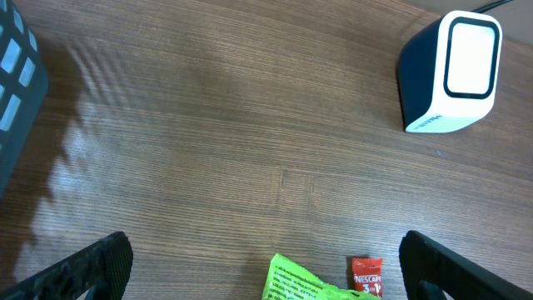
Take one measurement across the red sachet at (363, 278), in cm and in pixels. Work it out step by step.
Real size ≈ 3.0 cm
Edges: (354, 278), (381, 278)
Size in the image = 381 − 354 = 27 px
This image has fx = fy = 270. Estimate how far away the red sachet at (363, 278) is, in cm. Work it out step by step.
Depth = focal length × real size / size in the image = 270 × 3.0 / 27 = 30.0 cm
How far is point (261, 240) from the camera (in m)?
0.274
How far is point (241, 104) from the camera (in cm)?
30.1
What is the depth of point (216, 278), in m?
0.256
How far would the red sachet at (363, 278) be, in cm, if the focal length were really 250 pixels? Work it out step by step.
Depth = focal length × real size / size in the image = 250 × 3.0 / 27 = 27.8 cm
